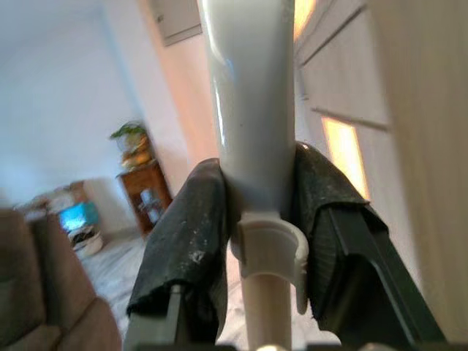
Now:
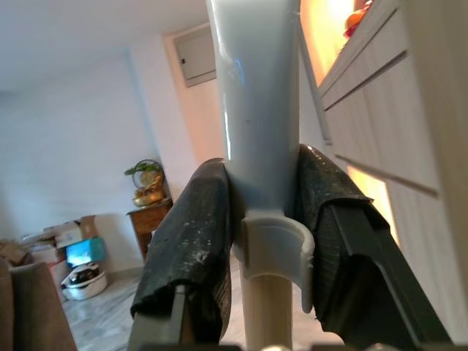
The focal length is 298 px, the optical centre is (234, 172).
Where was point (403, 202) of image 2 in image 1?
[366, 142]
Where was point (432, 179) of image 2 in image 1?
[385, 116]
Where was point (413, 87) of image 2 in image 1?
[370, 38]
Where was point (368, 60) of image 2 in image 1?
[335, 14]
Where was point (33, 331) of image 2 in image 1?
[56, 267]
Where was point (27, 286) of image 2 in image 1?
[44, 231]
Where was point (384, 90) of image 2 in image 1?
[349, 42]
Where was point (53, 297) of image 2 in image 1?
[67, 242]
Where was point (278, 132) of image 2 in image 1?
moved
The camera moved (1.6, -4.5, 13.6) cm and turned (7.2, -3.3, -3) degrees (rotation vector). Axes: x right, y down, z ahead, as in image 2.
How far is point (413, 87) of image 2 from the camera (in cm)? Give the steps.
Same point in image 1: (370, 38)
Lens distortion: small
Corrected for the turn = (370, 38) rotated by (-7.2, 3.3, 3) degrees = (390, 85)
Shift in x = 390 - 413 = -23 px
Pixels from centre = 390 - 234 = 156 px
Depth = (focal length · move right - pixels from centre · move ahead) / shift = (298 · 1.6 - 156 · 13.6) / (-23) = (476.8 - 2121.6) / (-23) = -1644.8 / (-23) = 71.5 cm
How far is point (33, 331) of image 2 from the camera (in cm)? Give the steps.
Same point in image 1: (56, 267)
Lens distortion: small
Corrected for the turn = (56, 267) rotated by (-7.2, 3.3, 3) degrees = (65, 297)
Shift in y = 297 - 331 = -34 px
Pixels from centre = 297 - 172 = 125 px
Depth = (focal length · move down - pixels from centre · move ahead) / shift = (298 · (-4.5) - 125 · 13.6) / (-34) = (-1341 - 1700) / (-34) = -3041 / (-34) = 89.4 cm
